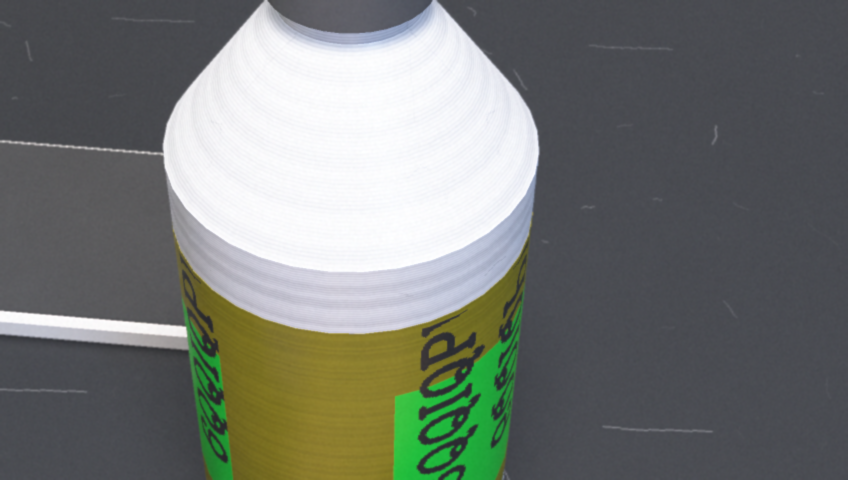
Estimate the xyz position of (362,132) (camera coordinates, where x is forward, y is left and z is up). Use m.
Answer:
(0.242, 0.010, 0.018)

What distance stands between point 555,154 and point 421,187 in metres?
0.195

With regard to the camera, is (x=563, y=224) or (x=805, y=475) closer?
(x=805, y=475)

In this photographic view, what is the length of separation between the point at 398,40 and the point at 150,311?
15.8 centimetres

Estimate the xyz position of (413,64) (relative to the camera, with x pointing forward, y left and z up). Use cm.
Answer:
(24.3, 0.2, 2.9)

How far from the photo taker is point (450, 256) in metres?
0.250

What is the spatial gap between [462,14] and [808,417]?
0.189 m

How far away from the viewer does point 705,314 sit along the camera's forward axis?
0.391m

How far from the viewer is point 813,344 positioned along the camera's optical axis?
384 millimetres

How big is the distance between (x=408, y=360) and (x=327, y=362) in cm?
1.5

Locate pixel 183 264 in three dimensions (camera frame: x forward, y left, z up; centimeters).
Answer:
(27.2, 4.5, -0.5)

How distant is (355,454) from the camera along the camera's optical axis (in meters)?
0.282

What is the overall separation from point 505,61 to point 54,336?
17.4 cm

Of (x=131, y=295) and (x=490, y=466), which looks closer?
(x=490, y=466)

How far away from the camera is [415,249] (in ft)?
0.811

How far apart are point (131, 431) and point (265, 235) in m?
0.129

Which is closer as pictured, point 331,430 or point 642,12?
point 331,430

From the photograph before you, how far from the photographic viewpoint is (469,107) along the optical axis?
0.252m

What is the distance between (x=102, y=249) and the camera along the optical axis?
0.391 m

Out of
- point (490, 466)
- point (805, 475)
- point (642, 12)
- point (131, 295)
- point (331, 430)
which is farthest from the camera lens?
point (642, 12)

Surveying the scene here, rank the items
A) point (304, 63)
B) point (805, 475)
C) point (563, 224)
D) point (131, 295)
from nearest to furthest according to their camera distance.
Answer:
point (304, 63)
point (805, 475)
point (131, 295)
point (563, 224)

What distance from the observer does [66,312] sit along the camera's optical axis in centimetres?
37.4

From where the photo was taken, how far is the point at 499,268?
265mm
